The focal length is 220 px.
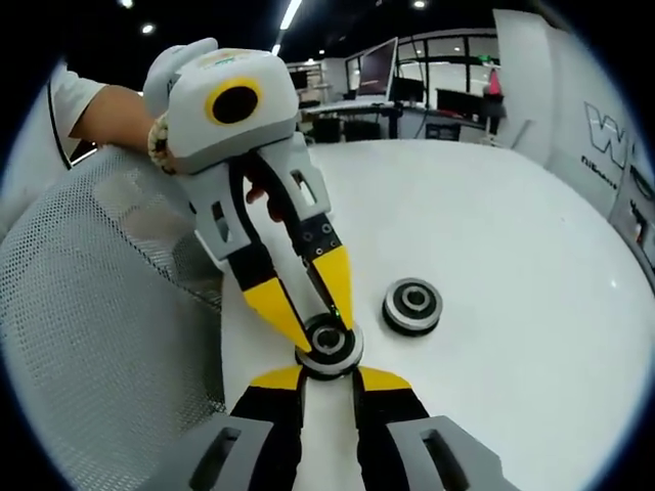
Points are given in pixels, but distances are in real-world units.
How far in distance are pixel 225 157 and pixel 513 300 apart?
255 millimetres

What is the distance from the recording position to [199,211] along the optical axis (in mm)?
106

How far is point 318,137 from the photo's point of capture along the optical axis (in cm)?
323.5

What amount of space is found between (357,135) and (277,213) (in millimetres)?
2633

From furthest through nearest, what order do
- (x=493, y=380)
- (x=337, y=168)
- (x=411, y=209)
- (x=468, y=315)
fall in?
(x=337, y=168)
(x=411, y=209)
(x=468, y=315)
(x=493, y=380)

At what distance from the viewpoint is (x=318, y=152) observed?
47.3 centimetres

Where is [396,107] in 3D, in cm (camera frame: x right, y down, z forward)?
(21.1, -48.6, 54.0)

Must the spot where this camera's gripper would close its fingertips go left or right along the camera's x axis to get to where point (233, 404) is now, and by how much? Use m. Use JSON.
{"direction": "left", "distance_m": 0.067}

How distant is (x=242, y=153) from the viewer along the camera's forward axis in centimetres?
11.5

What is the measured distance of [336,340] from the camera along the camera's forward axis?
0.125 metres

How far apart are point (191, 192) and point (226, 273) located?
0.355 feet

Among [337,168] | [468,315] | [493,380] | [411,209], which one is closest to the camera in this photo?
[493,380]

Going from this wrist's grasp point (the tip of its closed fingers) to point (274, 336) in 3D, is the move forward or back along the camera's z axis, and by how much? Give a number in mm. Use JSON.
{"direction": "forward", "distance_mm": 22}

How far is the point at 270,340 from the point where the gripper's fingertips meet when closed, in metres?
0.051

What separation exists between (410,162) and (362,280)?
1.127ft

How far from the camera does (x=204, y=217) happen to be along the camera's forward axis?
0.349ft

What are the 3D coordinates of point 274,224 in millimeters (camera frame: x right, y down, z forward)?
(-67, -43, 253)

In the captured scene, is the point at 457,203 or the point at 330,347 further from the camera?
the point at 457,203

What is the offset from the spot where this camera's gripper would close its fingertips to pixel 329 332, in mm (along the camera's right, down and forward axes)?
(-5, -18, 1)

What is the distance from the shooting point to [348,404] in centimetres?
10.9

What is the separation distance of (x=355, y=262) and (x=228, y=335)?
0.126m

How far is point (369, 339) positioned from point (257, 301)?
8.1cm

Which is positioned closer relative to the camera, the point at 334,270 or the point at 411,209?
the point at 334,270

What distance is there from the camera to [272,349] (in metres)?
0.140

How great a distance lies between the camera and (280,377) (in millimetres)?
86

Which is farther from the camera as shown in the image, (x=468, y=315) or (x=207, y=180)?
(x=468, y=315)

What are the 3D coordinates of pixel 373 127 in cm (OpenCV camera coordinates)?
(48.6, -151.4, 209.1)
